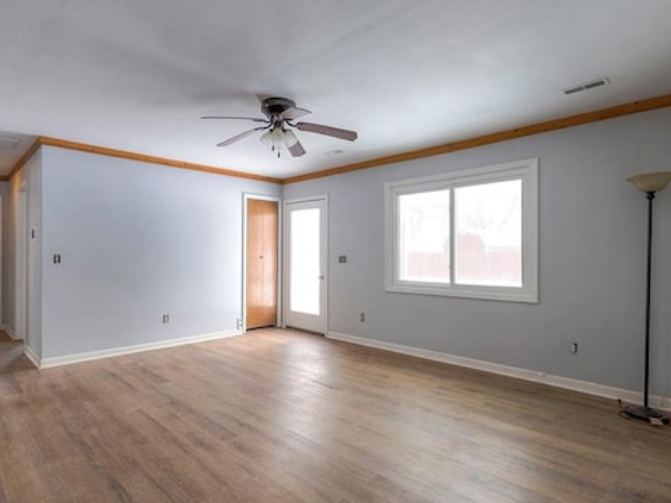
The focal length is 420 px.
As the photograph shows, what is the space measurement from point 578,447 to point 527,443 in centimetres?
31

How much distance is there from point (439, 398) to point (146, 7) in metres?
3.52

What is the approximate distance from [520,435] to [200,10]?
11.0ft

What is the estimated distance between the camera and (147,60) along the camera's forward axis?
2.74 meters

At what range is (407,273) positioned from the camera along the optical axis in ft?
17.6

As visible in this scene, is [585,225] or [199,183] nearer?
[585,225]

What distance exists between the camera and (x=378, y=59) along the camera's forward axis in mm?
2738

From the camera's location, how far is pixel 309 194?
6597 mm

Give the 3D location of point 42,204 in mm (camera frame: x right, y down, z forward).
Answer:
(-3242, -516, 4593)

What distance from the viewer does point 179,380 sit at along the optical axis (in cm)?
417

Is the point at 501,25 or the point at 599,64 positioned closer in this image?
the point at 501,25

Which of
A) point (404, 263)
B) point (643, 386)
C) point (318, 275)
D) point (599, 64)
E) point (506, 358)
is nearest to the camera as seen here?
point (599, 64)

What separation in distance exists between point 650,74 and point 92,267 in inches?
224

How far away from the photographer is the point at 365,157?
18.2 ft

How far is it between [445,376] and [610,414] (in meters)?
1.44

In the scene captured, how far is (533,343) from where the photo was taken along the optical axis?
418cm

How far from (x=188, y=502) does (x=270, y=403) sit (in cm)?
141

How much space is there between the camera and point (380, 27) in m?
2.35

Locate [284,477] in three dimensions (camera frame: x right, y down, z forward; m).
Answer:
(-0.30, 1.30, 2.40)

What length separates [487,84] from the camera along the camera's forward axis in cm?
314

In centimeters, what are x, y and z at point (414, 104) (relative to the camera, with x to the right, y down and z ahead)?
(67, -125, 355)

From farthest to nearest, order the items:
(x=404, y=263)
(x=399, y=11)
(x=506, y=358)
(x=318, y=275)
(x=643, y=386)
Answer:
(x=318, y=275) > (x=404, y=263) > (x=506, y=358) > (x=643, y=386) > (x=399, y=11)

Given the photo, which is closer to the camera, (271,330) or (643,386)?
(643,386)
